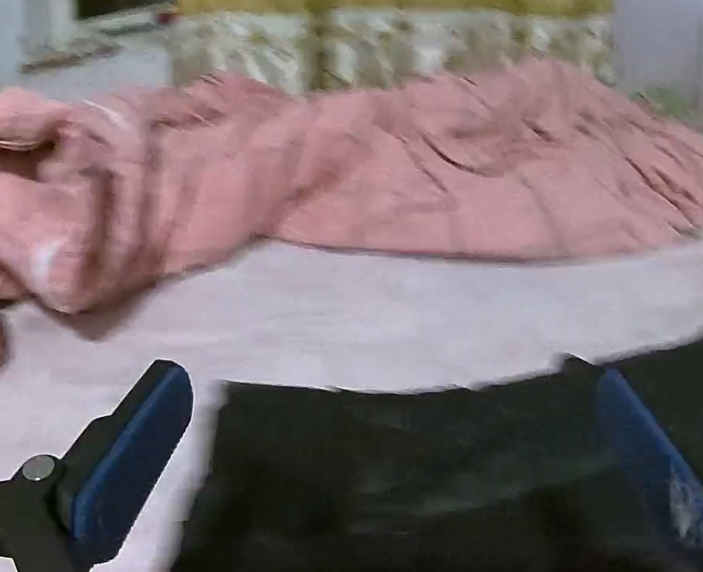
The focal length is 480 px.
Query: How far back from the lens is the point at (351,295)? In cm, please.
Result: 49.2
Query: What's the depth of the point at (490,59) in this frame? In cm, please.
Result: 108.7
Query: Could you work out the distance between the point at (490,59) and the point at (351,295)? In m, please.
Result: 0.900
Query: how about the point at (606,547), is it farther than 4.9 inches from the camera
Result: yep
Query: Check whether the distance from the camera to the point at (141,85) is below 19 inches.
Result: nope
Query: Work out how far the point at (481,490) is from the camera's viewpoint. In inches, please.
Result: 9.7
